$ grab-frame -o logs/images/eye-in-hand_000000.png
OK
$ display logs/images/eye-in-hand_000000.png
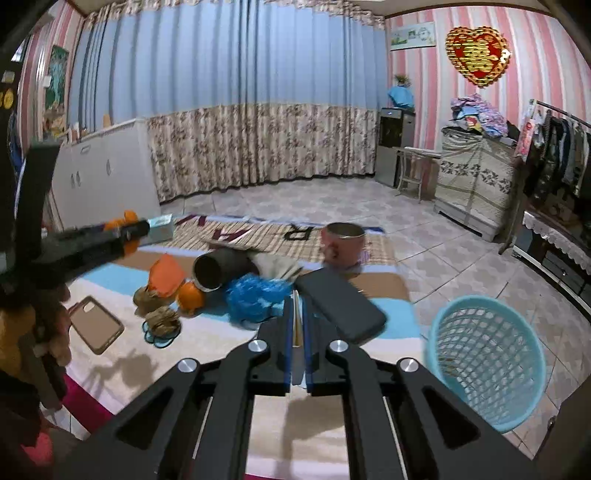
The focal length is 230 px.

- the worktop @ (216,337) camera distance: 0.28 metres
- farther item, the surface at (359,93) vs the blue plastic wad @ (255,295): the surface at (359,93)
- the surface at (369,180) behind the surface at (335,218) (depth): 1.09 metres
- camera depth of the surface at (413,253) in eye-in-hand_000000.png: 1.36 metres
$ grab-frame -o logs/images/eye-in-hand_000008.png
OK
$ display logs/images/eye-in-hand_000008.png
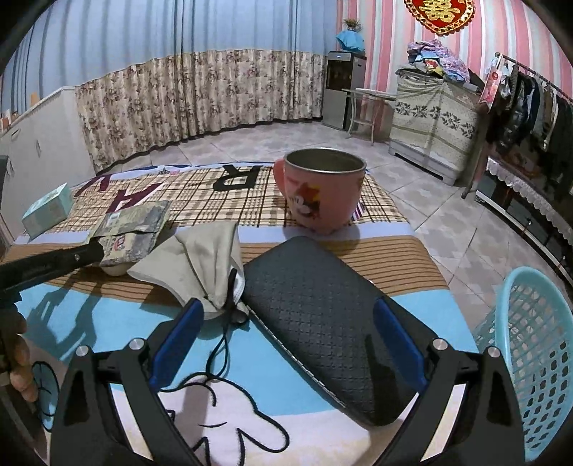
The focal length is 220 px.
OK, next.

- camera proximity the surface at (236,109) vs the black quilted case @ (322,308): the black quilted case @ (322,308)
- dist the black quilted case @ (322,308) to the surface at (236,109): 2.51 metres
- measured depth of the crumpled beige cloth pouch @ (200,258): 0.15 metres
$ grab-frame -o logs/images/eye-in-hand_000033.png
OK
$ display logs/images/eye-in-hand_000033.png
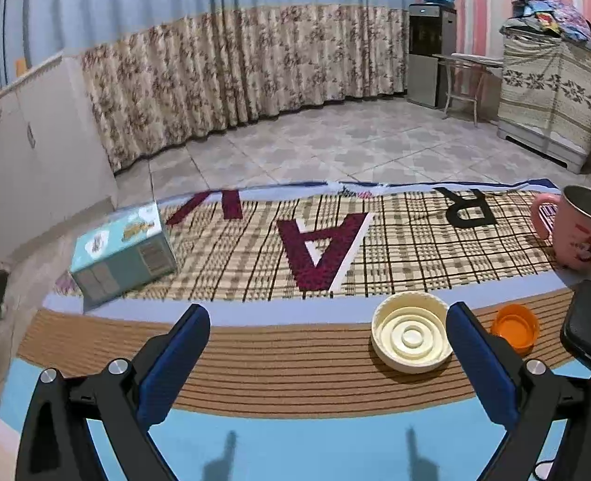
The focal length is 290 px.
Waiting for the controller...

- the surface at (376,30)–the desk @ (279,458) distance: 2.91 metres
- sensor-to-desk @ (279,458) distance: 0.14 metres
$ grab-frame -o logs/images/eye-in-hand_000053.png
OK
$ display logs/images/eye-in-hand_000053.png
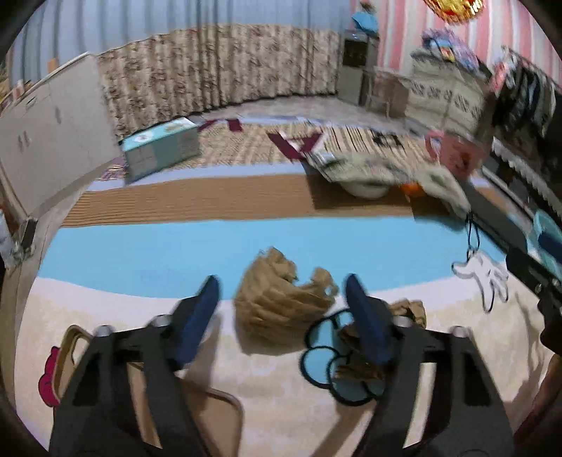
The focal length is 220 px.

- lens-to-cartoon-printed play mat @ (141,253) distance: 0.16 metres
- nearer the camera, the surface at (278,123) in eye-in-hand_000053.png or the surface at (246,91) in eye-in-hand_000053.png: the surface at (278,123) in eye-in-hand_000053.png
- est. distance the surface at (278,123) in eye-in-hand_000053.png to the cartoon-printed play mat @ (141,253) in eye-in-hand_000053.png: 0.32 metres
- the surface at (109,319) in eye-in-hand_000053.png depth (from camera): 0.11 metres
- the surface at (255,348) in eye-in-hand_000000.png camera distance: 0.08 metres
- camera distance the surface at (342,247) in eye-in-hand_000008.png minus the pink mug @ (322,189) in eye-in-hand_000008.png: 0.03 metres
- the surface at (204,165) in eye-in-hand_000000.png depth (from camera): 2.20 metres
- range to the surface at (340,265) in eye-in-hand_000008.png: 0.17 metres
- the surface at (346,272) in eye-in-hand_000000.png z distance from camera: 0.42 metres
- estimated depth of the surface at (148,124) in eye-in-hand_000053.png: 1.67 metres
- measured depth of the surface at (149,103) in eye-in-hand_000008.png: 1.51 metres
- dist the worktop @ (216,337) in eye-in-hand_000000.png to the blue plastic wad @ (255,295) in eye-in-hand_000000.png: 0.08 metres
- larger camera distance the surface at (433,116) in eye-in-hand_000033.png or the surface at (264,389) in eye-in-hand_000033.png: the surface at (433,116) in eye-in-hand_000033.png
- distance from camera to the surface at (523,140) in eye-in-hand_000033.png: 1.48 metres
